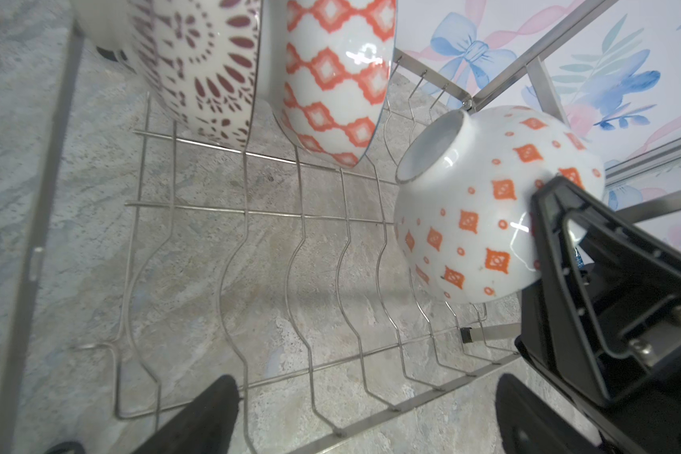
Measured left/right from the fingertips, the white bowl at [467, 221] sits 0.05m right.
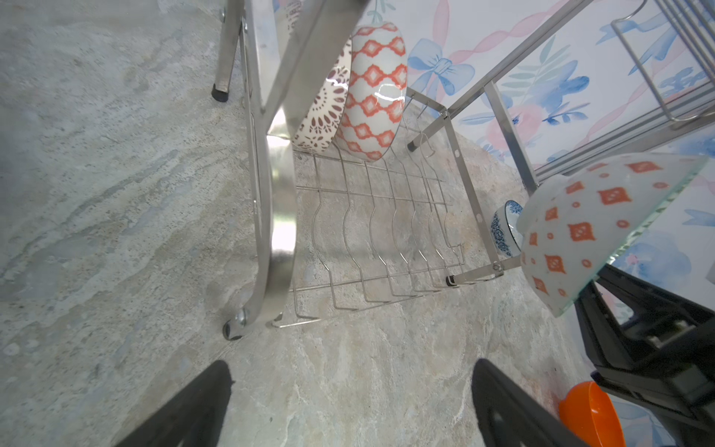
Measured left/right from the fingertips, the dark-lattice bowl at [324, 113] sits 0.02m left.
